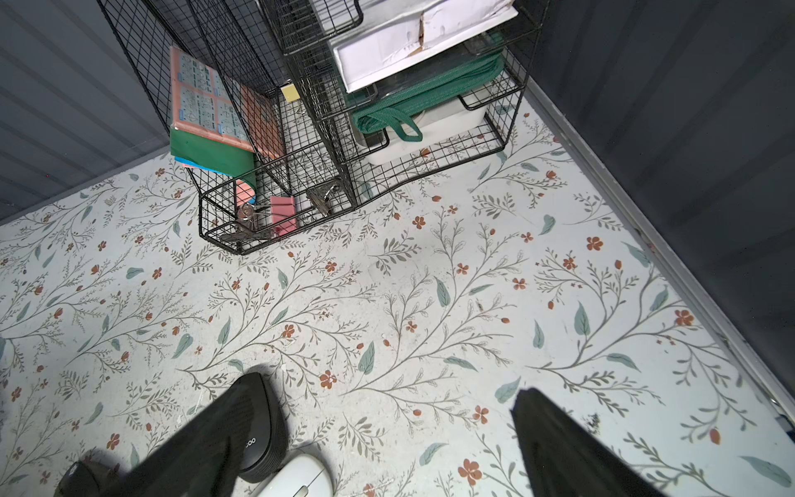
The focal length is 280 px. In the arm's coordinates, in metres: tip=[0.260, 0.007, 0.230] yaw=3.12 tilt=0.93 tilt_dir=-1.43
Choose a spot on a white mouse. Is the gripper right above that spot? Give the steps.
White mouse: at (302, 478)
Where the gripper would land: (431, 392)
Gap right in the image ≈ -0.126 m
Gap up in the image ≈ -0.072 m
Image right, in the arm's axes = (cos(yaw), sin(yaw)) = (cos(3.12), sin(3.12)) = (-1.000, 0.022)
Image up, in the arm's axes = (-sin(yaw), cos(yaw)) = (-0.022, -1.000)
Move = gap right · image right + gap up · image up = -0.126 · (-1.000, 0.022) + (-0.072) · (-0.022, -1.000) = (0.128, 0.069) m
New position = tip + move = (0.260, 0.007) + (0.128, 0.069) = (0.388, 0.076) m
Distance to move = √(0.128² + 0.069²) = 0.145 m
Lined up (within 0.02 m)? 0.145 ≥ 0.02, so no
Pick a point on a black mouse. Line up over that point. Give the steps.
Black mouse: at (266, 446)
Where the gripper would land: (431, 392)
Gap right in the image ≈ -0.167 m
Gap up in the image ≈ -0.048 m
Image right, in the arm's axes = (cos(yaw), sin(yaw)) = (cos(3.12), sin(3.12)) = (-1.000, 0.022)
Image up, in the arm's axes = (-sin(yaw), cos(yaw)) = (-0.022, -1.000)
Move = gap right · image right + gap up · image up = -0.167 · (-1.000, 0.022) + (-0.048) · (-0.022, -1.000) = (0.168, 0.044) m
New position = tip + move = (0.260, 0.007) + (0.168, 0.044) = (0.428, 0.051) m
Distance to move = √(0.168² + 0.044²) = 0.174 m
Lined up already (within 0.02 m)? 0.174 ≥ 0.02, so no
